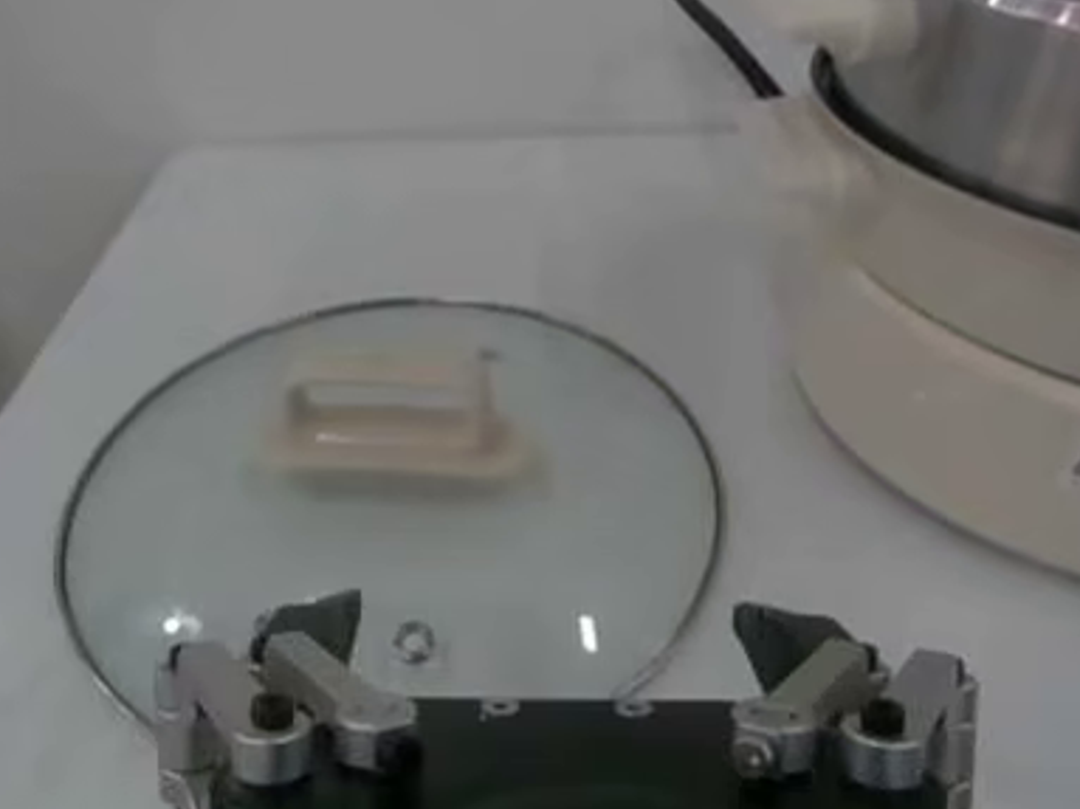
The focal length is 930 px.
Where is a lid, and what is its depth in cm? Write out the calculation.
Pixel: (430, 455)
Endpoints: (66, 515), (719, 488)
Size in the image = sqrt((719 - 66)^2 + (515 - 488)^2) = 654 px
True size ≈ 28.5 cm
Distance = focal length * true size / size in the image = 930 * 28.5 / 654 = 40.5 cm
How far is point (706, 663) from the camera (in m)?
0.340
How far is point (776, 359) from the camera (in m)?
0.479
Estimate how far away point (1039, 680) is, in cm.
33.2
